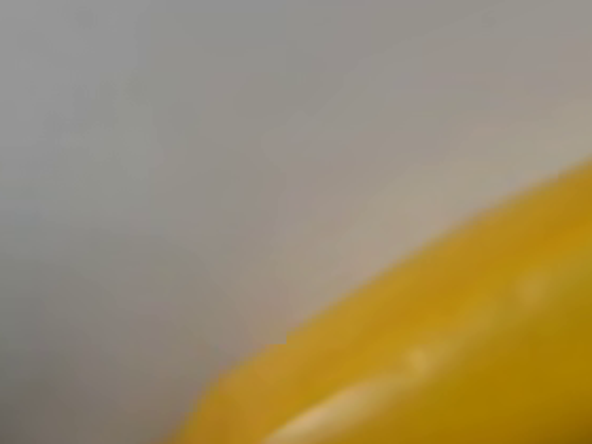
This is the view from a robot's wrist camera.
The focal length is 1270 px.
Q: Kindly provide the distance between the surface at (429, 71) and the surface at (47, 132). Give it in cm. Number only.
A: 4.8
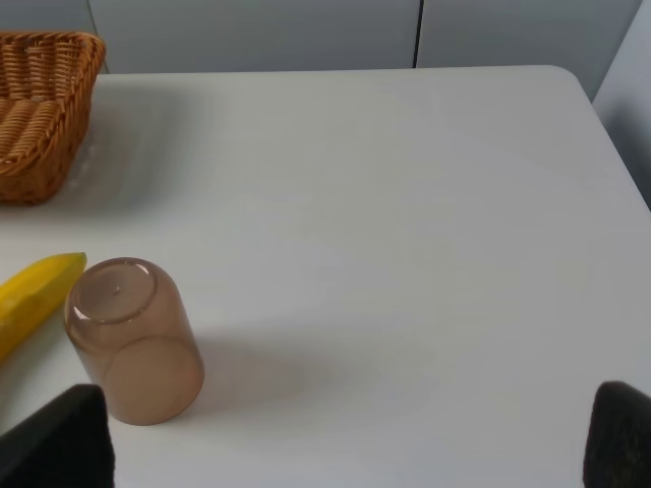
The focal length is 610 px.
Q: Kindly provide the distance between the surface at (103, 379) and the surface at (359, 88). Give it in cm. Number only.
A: 40.7
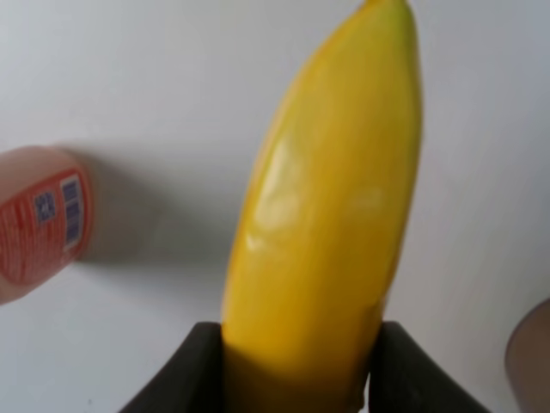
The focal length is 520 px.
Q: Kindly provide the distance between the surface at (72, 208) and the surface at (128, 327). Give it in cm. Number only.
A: 6.7
